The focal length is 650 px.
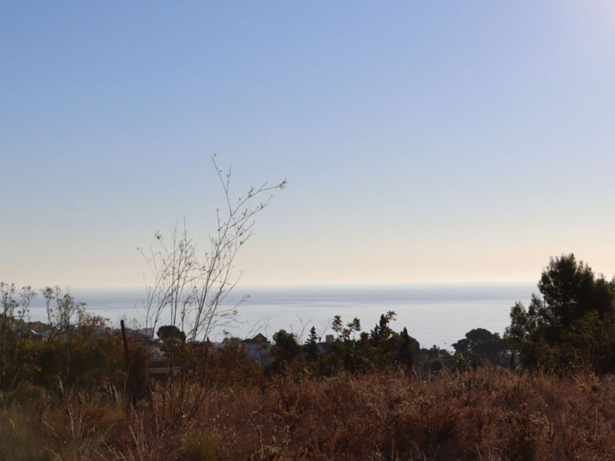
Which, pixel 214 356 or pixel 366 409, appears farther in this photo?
pixel 214 356

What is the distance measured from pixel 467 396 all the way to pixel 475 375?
1141 millimetres

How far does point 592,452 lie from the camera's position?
5060mm

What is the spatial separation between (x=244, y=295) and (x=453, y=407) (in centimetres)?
238

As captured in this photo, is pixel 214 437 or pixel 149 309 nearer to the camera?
pixel 214 437

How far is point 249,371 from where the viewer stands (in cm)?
1532

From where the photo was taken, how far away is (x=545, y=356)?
50.2 ft

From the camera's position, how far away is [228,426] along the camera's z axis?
19.8ft

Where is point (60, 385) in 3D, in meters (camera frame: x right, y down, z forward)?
(-2.29, 1.43, 6.05)

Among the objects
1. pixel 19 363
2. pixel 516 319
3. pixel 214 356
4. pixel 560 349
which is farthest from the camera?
pixel 516 319

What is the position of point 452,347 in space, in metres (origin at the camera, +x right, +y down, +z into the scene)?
(3.73, 3.01, 16.82)

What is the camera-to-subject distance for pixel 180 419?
20.3 ft

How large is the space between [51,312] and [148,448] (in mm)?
8717

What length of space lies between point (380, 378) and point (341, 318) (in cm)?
382

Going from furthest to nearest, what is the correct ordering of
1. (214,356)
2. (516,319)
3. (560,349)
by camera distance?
1. (516,319)
2. (560,349)
3. (214,356)

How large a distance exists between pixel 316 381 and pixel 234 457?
348 cm

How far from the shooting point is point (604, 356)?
1272 cm

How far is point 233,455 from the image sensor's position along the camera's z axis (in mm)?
4752

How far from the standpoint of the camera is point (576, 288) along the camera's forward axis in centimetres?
2847

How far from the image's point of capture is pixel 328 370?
1149 centimetres

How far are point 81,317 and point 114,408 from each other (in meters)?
8.09

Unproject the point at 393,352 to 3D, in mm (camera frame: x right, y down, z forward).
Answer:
(1466, 2086, 11242)

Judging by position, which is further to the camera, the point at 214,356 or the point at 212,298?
the point at 214,356
